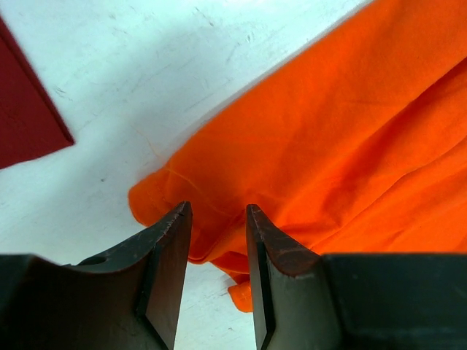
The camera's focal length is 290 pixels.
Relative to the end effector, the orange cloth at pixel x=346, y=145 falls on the right.
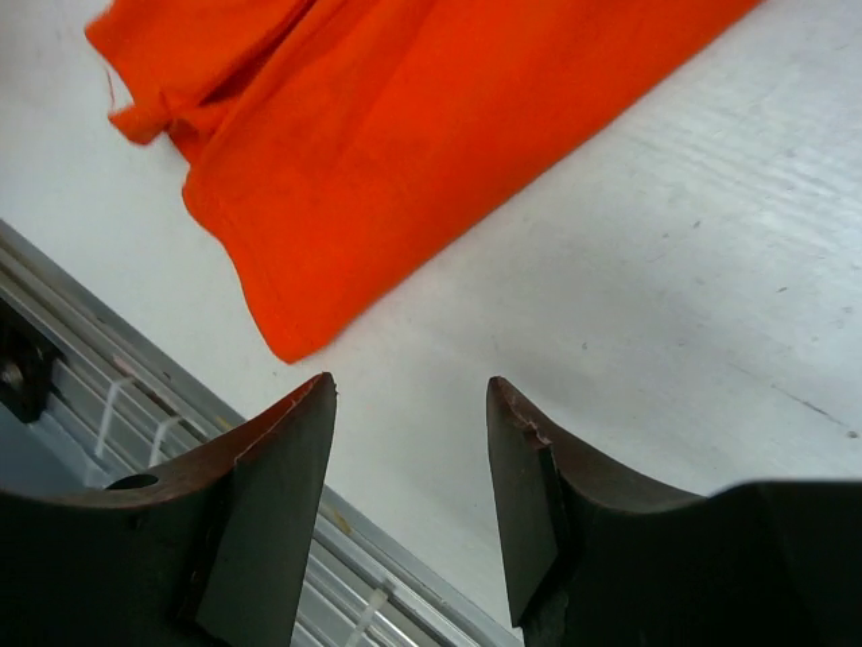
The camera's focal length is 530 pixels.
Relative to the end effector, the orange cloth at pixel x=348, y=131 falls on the left.
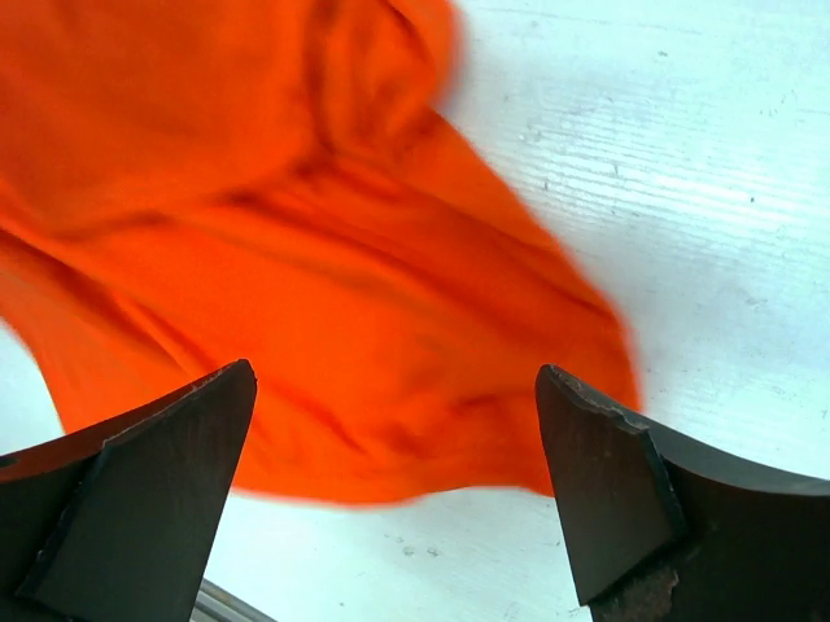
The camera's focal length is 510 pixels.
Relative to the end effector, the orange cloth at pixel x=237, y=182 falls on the left.
